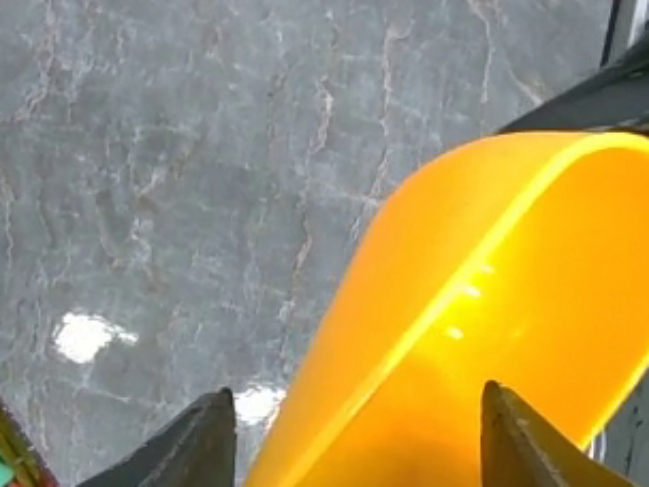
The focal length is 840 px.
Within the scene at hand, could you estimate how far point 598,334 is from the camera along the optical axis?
160 mm

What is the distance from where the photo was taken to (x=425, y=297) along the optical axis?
0.362ft

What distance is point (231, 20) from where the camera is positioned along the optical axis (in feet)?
1.515

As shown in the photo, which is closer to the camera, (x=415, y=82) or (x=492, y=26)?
(x=415, y=82)

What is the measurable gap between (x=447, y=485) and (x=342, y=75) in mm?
368

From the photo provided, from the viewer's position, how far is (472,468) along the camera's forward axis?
151 mm

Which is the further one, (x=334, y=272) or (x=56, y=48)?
(x=334, y=272)

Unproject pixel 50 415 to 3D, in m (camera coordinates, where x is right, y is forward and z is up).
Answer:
(-0.121, 0.370, -0.076)

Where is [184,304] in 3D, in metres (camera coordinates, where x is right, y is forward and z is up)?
(-0.068, 0.410, -0.030)

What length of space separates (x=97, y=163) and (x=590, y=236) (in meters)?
0.300

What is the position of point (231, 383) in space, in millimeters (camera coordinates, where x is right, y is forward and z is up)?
(-45, 411, -69)

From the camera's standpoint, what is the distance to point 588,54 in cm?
58.9

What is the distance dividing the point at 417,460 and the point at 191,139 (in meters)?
0.313

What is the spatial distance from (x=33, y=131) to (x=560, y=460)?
1.138ft

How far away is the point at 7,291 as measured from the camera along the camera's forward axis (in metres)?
0.375

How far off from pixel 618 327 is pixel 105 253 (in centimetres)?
28.8

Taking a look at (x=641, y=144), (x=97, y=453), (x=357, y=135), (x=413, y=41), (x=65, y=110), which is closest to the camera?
(x=641, y=144)

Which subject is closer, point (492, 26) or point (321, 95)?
point (321, 95)

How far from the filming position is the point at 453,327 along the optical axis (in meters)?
0.156

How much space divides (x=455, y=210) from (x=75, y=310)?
296 mm

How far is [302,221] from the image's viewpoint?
452mm

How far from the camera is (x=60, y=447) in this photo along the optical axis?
368 millimetres

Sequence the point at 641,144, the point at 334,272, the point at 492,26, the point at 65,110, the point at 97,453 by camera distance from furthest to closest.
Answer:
the point at 492,26
the point at 334,272
the point at 65,110
the point at 97,453
the point at 641,144
